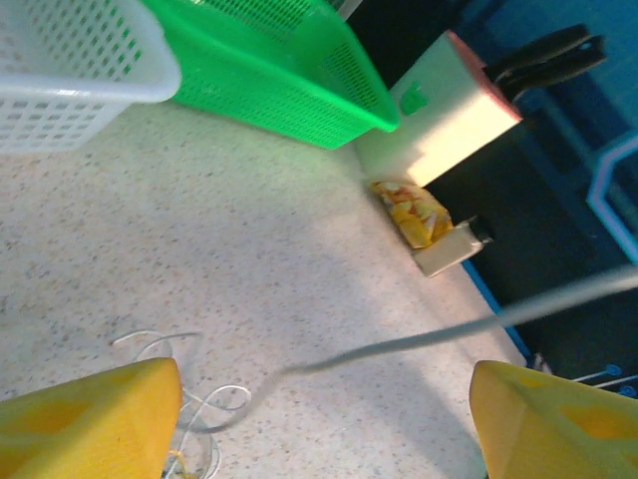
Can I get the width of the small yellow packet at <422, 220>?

97 mm

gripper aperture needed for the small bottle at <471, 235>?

41 mm

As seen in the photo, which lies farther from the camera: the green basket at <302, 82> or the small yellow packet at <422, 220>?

the small yellow packet

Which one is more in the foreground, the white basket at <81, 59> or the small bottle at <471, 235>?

the white basket

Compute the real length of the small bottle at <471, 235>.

108 mm

